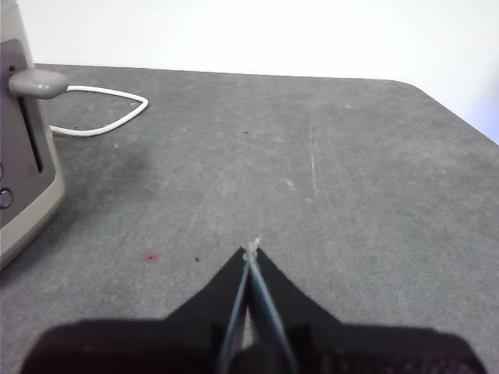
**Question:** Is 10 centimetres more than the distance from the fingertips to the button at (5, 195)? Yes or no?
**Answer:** No

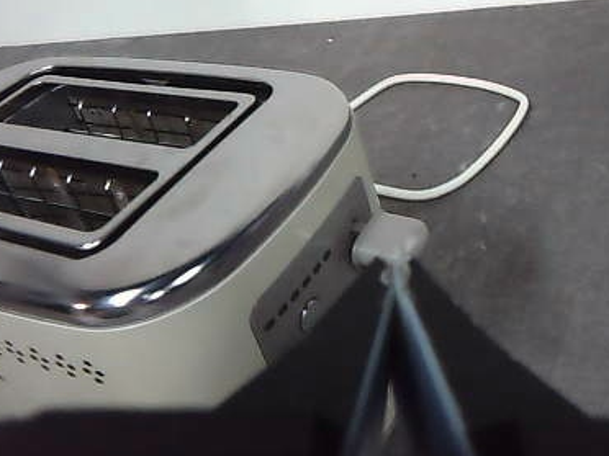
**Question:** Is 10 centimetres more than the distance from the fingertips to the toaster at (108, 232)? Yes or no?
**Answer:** No

